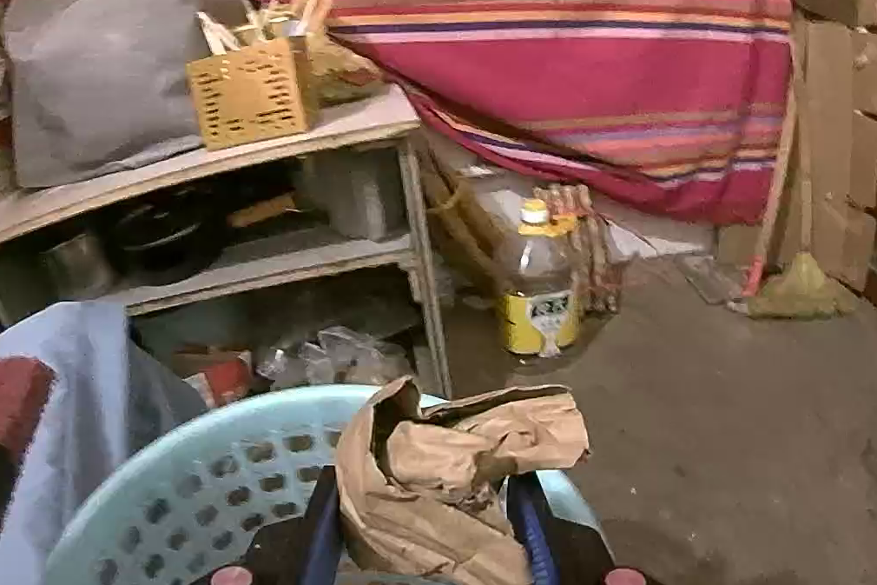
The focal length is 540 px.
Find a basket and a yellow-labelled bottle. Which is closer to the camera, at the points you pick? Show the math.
Basket: pixel (254, 91), depth ≈ 61.8 cm
Yellow-labelled bottle: pixel (539, 308), depth ≈ 98.1 cm
Comparison: 61.8 < 98.1
Answer: basket
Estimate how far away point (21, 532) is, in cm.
24.0
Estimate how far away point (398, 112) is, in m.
0.679
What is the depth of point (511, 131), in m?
1.036
